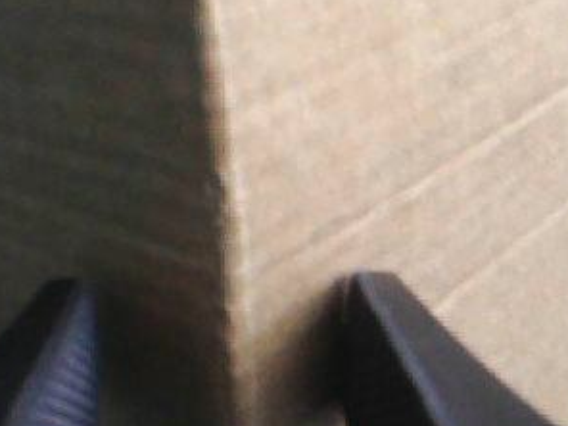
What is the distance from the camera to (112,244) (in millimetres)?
114

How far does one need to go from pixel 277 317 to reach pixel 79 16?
41 mm

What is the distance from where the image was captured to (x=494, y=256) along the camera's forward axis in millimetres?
155

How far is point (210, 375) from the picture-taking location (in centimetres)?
11.1

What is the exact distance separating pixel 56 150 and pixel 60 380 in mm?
30

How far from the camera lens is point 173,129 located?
99 mm

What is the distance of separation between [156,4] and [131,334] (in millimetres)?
44

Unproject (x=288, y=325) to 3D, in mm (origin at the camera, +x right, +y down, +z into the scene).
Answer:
(0, 13, 113)

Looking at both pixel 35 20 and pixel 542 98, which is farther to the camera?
pixel 542 98

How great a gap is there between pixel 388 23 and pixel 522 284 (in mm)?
66

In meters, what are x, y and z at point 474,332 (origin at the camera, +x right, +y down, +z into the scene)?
(0.030, 0.018, 0.155)

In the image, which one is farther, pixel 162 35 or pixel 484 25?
pixel 484 25

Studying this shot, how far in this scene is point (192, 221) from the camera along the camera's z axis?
0.338 feet

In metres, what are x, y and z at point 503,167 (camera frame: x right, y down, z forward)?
(0.034, -0.007, 0.151)

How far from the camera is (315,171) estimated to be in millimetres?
111

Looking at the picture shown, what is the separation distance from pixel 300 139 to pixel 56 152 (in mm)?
30

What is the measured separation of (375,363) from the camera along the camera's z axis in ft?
0.341

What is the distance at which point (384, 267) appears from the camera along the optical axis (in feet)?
0.421

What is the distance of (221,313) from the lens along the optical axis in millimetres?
106

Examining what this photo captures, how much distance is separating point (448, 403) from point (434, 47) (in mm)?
55
